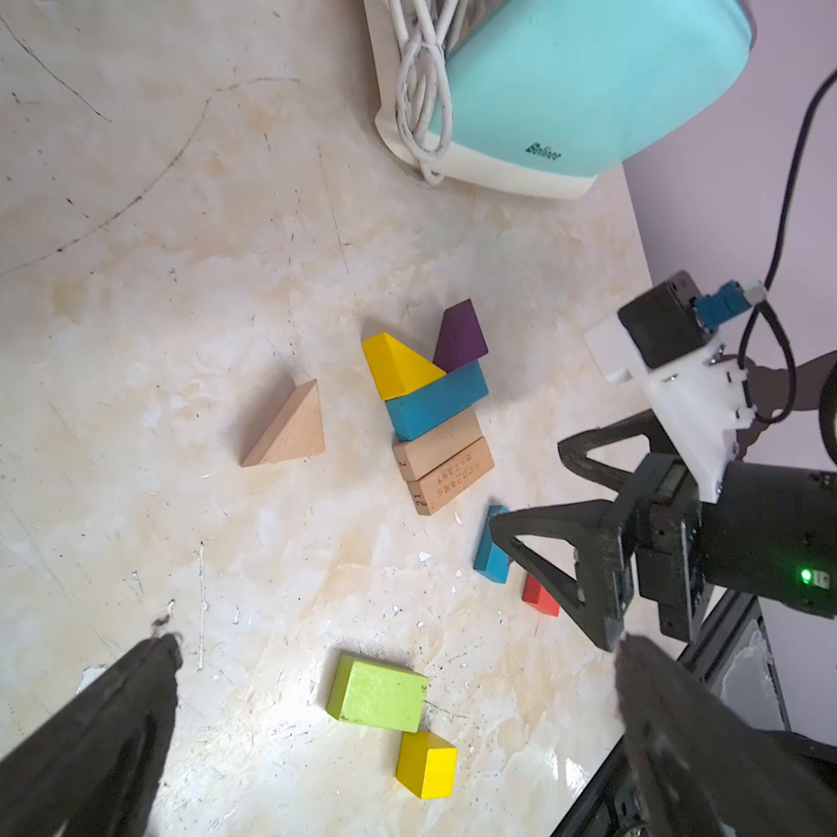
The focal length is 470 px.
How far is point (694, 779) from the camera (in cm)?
7.3
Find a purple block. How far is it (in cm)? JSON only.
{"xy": [460, 347], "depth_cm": 35.1}
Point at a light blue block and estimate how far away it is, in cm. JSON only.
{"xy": [436, 402], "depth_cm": 33.8}
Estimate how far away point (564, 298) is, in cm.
48.8
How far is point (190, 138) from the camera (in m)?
0.28
